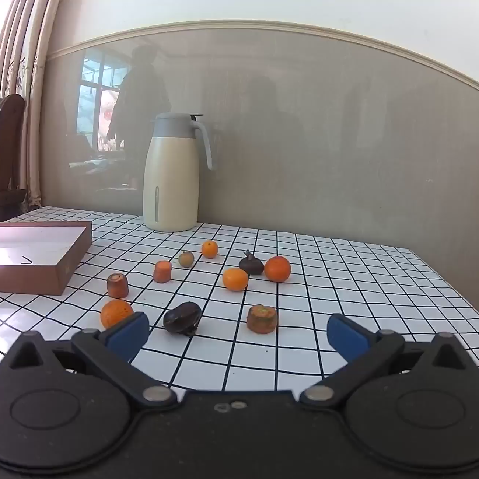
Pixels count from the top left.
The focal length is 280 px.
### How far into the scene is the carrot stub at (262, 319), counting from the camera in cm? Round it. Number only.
31

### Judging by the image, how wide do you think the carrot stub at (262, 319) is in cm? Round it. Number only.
4

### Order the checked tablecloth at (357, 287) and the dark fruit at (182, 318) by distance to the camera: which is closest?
dark fruit

